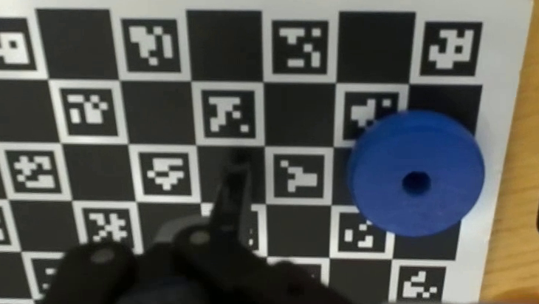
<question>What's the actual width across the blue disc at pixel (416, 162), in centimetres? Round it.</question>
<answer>4 cm</answer>
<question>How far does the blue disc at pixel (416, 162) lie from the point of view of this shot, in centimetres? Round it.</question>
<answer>15 cm</answer>
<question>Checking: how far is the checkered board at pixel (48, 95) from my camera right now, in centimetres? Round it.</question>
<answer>15 cm</answer>
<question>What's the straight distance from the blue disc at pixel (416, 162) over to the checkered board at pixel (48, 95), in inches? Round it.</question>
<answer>4 in</answer>
